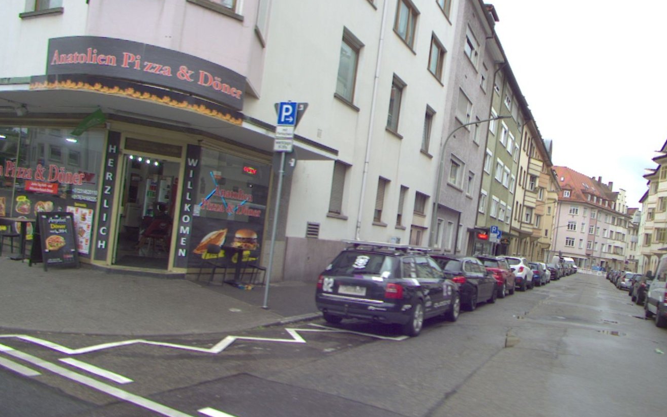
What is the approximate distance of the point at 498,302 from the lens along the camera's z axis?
1607 centimetres

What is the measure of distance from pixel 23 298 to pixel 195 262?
3.24 meters

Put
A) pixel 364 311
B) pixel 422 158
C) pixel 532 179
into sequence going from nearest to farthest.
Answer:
1. pixel 364 311
2. pixel 422 158
3. pixel 532 179

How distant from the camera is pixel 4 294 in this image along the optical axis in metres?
7.86

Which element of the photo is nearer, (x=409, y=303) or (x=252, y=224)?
(x=409, y=303)

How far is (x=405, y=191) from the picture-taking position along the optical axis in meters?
20.5

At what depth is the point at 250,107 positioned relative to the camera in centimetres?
1138

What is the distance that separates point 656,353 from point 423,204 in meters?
14.1

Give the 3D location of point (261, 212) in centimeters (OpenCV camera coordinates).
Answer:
(-166, 11, 1211)

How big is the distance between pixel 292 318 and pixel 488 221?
28.1m

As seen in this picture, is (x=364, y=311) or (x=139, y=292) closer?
(x=364, y=311)

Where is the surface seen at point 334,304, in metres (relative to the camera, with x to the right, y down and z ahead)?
(0.02, 1.56, 8.42)

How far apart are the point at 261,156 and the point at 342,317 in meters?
4.31

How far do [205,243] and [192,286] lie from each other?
1.07 metres

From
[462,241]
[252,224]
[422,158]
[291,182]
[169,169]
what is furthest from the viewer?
[462,241]

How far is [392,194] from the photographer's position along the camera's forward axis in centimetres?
1885

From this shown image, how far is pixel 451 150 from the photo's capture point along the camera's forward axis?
24.2 m

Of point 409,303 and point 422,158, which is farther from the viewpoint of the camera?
point 422,158

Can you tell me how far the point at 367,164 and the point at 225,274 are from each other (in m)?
7.02

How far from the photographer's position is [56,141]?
45.5 ft

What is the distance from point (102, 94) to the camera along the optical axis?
8383 mm

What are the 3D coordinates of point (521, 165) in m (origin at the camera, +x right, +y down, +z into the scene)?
(17.50, -3.89, 45.38)

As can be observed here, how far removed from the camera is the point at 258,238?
12.0 metres
